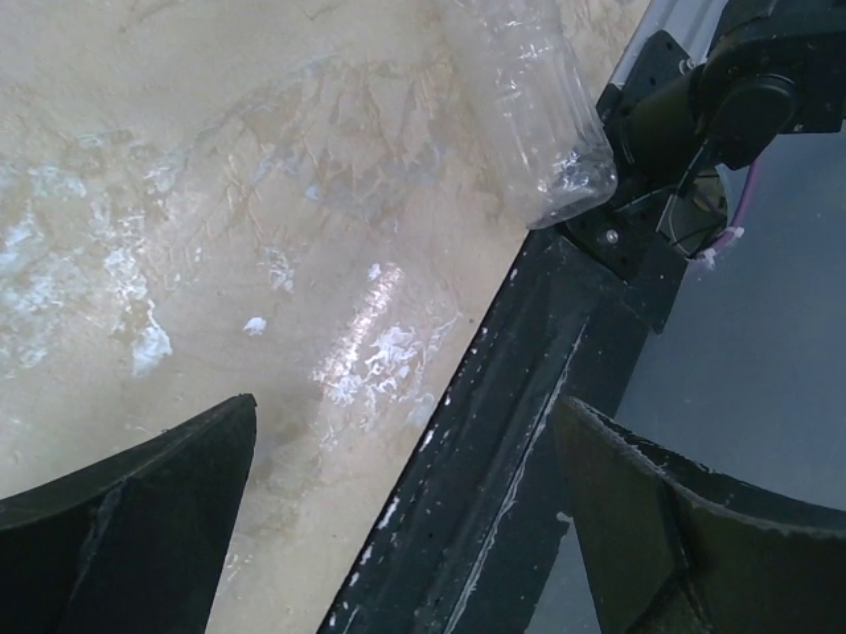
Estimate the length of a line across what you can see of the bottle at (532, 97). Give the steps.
Real span ≈ 6.6 cm
Edges: (478, 118), (582, 79)
Span in the image = √((582 − 478)² + (118 − 79)²) = 111 px
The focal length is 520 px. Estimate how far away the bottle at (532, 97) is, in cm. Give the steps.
Depth = focal length × real span ÷ span in the image = 520 × 6.6 ÷ 111 = 30.9 cm
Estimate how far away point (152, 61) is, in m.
0.25
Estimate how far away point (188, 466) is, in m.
0.10
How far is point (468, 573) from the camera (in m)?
0.28
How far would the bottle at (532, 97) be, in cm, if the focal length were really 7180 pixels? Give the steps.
Depth = focal length × real span ÷ span in the image = 7180 × 6.6 ÷ 111 = 426.9 cm
